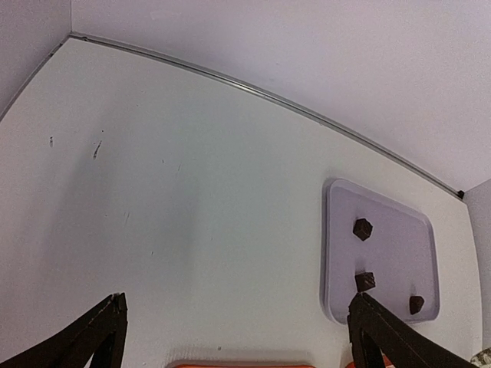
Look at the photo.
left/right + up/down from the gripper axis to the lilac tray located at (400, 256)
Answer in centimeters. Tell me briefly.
Move the gripper 28.3 cm right and 19.8 cm down.
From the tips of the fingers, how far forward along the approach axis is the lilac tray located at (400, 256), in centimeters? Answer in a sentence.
The axial distance from the jaws to the lilac tray located at (400, 256) is 22.9 cm.
